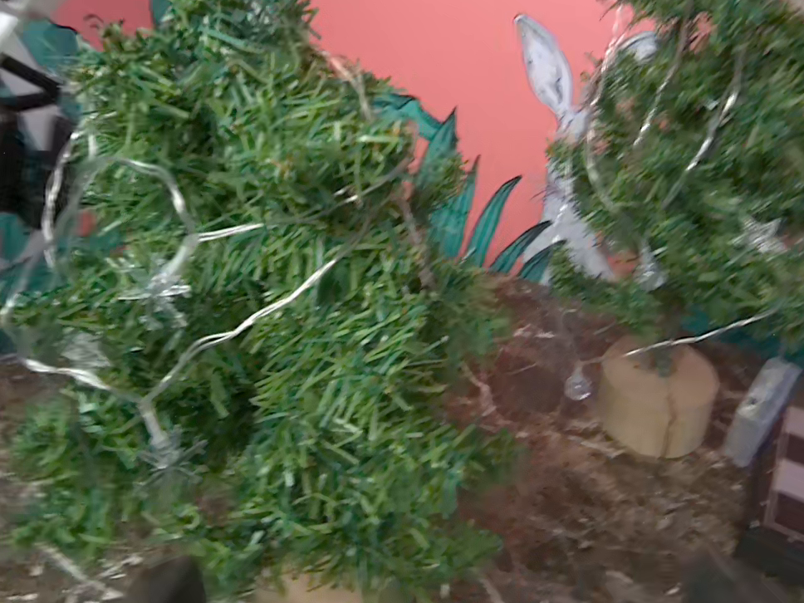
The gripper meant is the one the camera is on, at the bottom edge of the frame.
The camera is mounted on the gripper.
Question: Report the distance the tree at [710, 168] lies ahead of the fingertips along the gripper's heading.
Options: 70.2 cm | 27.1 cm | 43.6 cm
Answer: 27.1 cm

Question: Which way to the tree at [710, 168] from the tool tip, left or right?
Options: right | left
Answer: right

